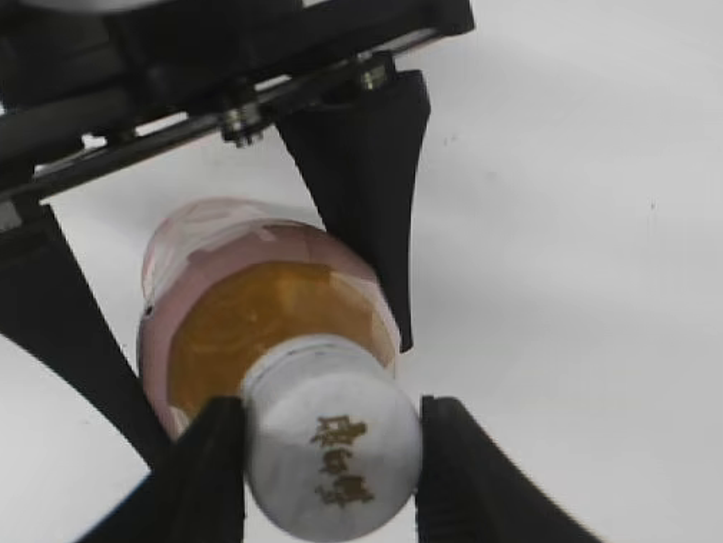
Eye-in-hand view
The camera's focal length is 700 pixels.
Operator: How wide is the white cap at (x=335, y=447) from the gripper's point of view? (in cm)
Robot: 2.7 centimeters
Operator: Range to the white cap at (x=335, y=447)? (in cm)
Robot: 11.1 centimeters
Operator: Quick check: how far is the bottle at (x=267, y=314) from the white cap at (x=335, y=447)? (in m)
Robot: 0.042 meters
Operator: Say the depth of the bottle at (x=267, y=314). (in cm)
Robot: 14.4 centimeters
